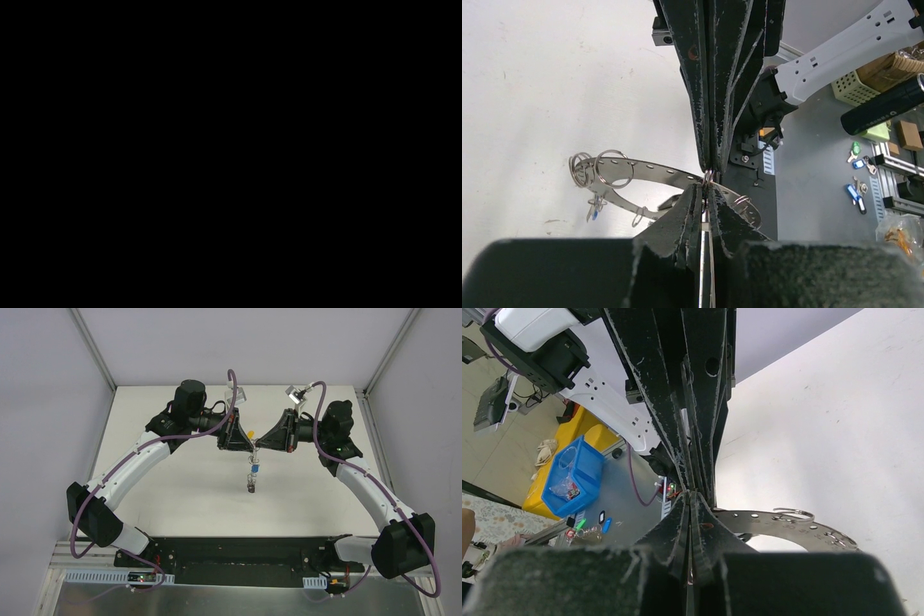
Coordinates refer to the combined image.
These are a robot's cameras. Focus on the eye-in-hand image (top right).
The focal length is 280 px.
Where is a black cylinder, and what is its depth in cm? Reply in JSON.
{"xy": [891, 102], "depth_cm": 67.6}
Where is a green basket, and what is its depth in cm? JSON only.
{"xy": [853, 86], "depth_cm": 74.7}
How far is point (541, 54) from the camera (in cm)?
45.0
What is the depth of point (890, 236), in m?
0.685
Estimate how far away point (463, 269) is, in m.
0.319
